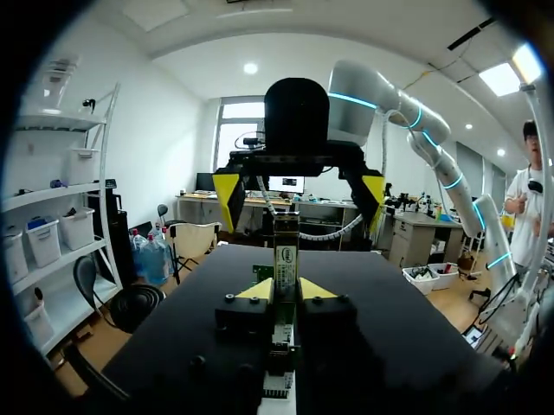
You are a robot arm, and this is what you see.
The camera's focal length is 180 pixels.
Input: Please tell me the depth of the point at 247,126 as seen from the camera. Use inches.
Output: I'd estimate 119.7 inches.
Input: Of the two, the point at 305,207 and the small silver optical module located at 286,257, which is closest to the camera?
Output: The small silver optical module located at 286,257, I think.
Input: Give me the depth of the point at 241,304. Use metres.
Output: Depth: 0.075 metres.
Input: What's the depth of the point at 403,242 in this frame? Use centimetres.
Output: I'd say 169.1 centimetres.
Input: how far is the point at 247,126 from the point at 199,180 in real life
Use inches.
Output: Roughly 51.8 inches.
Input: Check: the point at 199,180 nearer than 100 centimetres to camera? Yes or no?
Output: no
